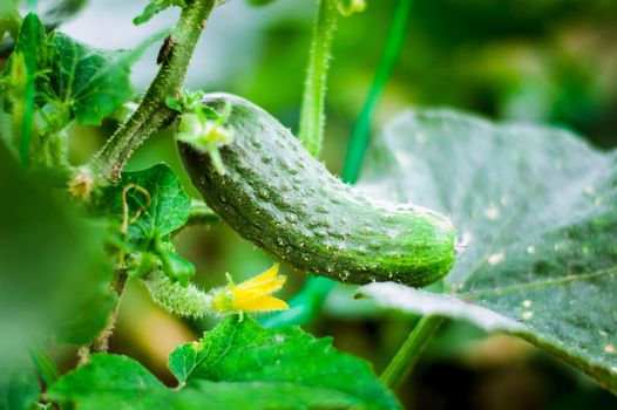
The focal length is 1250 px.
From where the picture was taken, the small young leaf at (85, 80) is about 43 cm away.
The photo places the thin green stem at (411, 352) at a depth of 53 cm.
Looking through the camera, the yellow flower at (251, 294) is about 45 cm away.
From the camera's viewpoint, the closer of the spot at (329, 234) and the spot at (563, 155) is the spot at (329, 234).
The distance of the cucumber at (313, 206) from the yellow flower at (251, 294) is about 4 cm.
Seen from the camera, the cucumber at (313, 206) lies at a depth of 47 cm.
